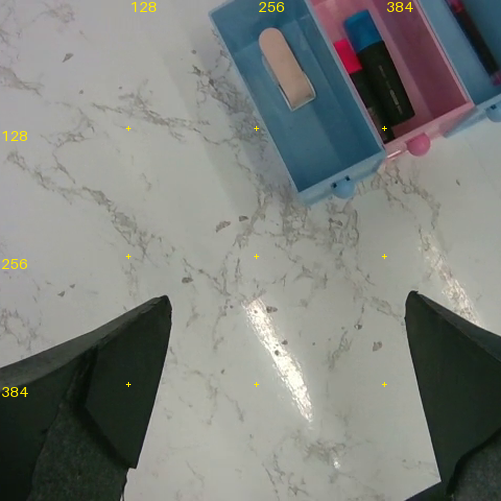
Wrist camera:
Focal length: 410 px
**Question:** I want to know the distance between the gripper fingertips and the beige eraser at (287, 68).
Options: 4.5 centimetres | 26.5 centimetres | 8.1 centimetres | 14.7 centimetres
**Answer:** 26.5 centimetres

